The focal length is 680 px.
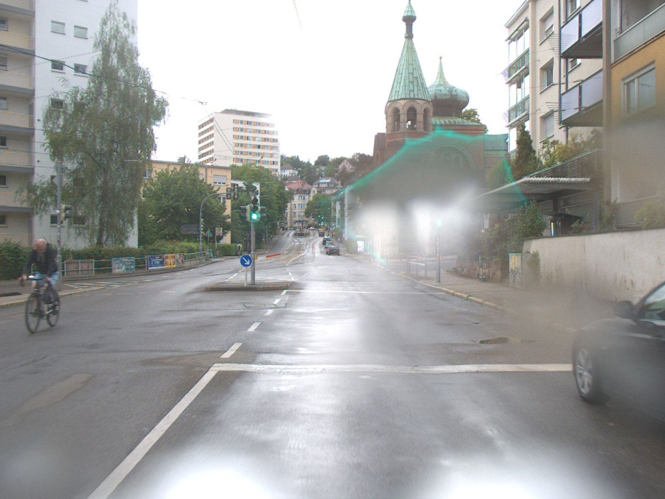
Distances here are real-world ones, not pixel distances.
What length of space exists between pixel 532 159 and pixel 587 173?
6.96m

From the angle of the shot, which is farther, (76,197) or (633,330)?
(76,197)

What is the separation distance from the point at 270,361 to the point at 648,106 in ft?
59.2

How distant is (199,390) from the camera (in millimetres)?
7065

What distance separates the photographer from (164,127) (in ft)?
173

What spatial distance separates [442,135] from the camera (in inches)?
2965

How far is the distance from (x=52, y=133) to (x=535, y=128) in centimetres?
3093

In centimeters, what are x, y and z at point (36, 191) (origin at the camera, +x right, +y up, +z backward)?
(-2053, 382, -4788)

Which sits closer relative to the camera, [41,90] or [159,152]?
[159,152]

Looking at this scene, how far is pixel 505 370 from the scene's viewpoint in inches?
329

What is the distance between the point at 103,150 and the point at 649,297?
52.6m

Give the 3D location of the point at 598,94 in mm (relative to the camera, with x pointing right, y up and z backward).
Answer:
(9988, 5543, -25427)

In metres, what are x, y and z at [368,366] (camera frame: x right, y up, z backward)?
(0.45, -1.39, -8.53)

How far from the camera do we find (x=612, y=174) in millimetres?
23684

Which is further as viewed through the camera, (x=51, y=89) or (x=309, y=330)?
(x=51, y=89)

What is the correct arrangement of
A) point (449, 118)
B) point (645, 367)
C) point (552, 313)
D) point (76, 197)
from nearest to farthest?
point (645, 367) < point (552, 313) < point (76, 197) < point (449, 118)

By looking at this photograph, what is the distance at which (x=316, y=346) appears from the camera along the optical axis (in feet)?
34.3

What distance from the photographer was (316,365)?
8.62 meters

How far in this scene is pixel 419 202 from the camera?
70.6 m

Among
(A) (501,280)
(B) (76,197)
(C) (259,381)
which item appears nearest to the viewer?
(C) (259,381)

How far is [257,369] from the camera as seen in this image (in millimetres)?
8238

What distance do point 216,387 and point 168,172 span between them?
7582 cm

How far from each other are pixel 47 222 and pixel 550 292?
4146 centimetres
